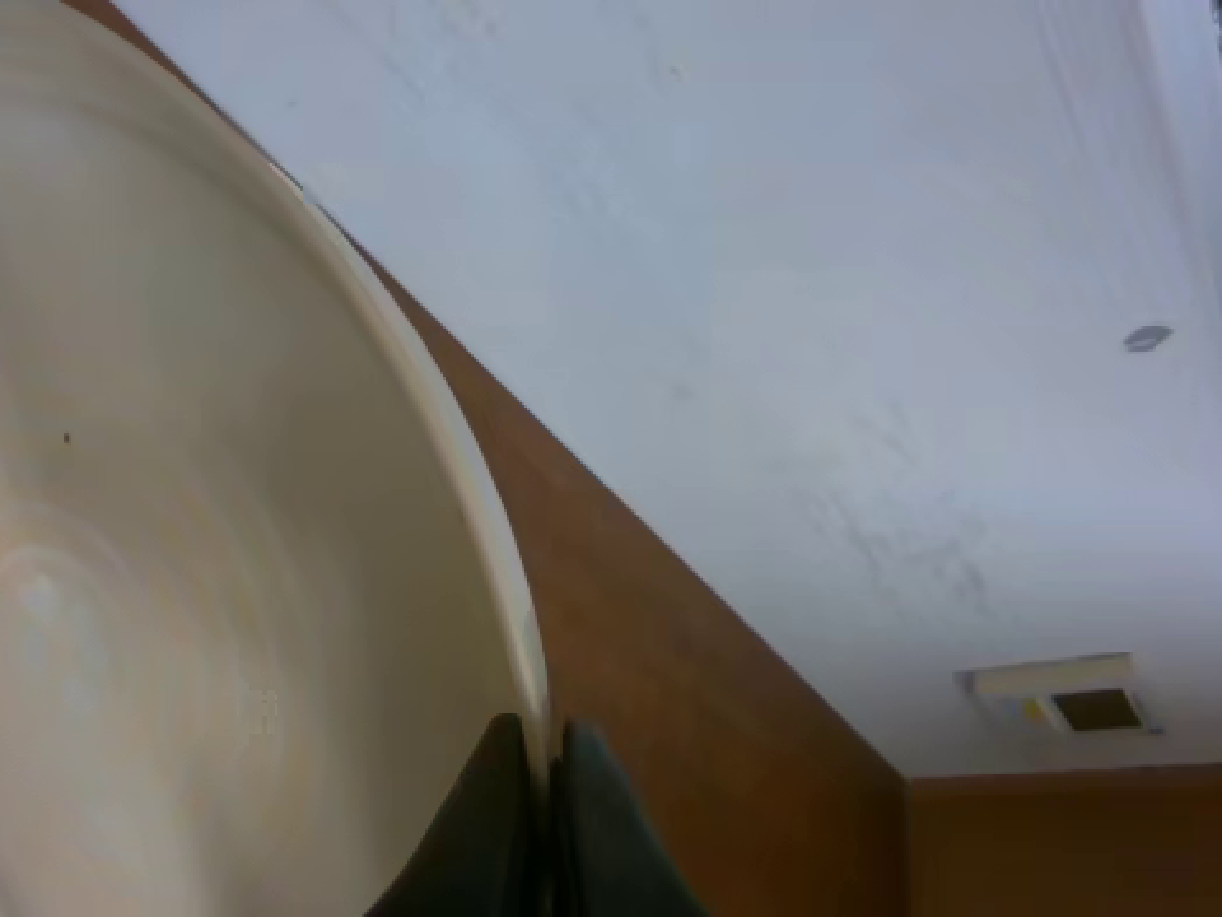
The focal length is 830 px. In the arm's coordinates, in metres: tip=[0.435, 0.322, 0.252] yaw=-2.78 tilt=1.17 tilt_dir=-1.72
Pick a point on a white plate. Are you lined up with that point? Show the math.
White plate: pixel (64, 561)
Spot straight below the gripper: (400, 776)
Gap right in the image ~ -0.037 m
Gap up in the image ~ 0.026 m
Image right, in the arm's axes = (cos(yaw), sin(yaw)) = (cos(-2.78), sin(-2.78)) = (-0.935, -0.354)
Image up, in the arm's axes = (-sin(yaw), cos(yaw)) = (0.354, -0.935)
Move = gap right * image right + gap up * image up = -0.037 * (-0.935, -0.354) + 0.026 * (0.354, -0.935) = (0.044, -0.011) m
New position = tip + move = (0.435, 0.322) + (0.044, -0.011) = (0.479, 0.311) m
Length of the move = sqrt(0.044**2 + (-0.011)**2) = 0.045 m
Lined up (within 0.02 m)? 0.045 >= 0.02, so no
